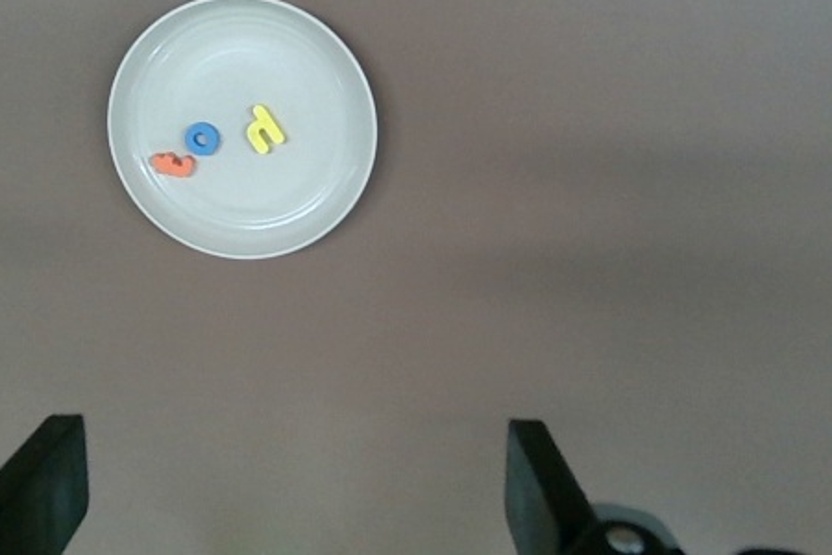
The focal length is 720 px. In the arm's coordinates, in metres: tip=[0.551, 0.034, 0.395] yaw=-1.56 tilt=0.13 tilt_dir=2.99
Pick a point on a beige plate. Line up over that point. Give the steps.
Beige plate: pixel (272, 43)
Spot straight below the gripper: (341, 131)
Error right in the image: about -0.050 m
Error up in the image: about 0.066 m
Image right, in the arm's axes = (cos(yaw), sin(yaw)) = (cos(-1.56), sin(-1.56)) = (0.011, -1.000)
Image up, in the arm's axes = (-sin(yaw), cos(yaw)) = (1.000, 0.011)
Move = error right * image right + error up * image up = -0.050 * (0.011, -1.000) + 0.066 * (1.000, 0.011) = (0.065, 0.051) m
Goal = tip + move = (0.551, 0.034) + (0.065, 0.051) = (0.616, 0.085) m
Length of the move = sqrt(0.065^2 + 0.051^2) = 0.083 m
Lined up before the move (within 0.02 m)? 0.083 >= 0.02, so no
